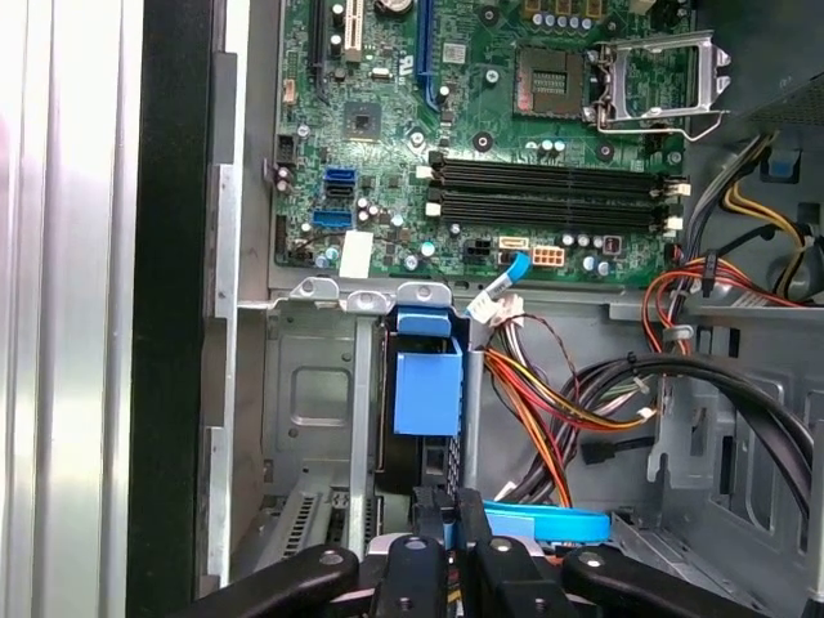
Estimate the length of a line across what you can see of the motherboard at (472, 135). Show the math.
True size ≈ 24.7 cm
Opposite edges: (277, 128), (682, 144)
Size in the image = √((682 − 277)² + (144 − 128)²) = 405 px
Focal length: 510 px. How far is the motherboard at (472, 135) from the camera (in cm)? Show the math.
Distance = focal length × true size / size in the image = 510 × 24.7 / 405 = 31.1 cm
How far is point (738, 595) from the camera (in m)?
0.25
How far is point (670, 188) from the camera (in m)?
0.30
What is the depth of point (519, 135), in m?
0.31
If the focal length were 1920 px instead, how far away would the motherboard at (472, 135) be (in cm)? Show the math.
Distance = focal length × true size / size in the image = 1920 × 24.7 / 405 = 117.1 cm
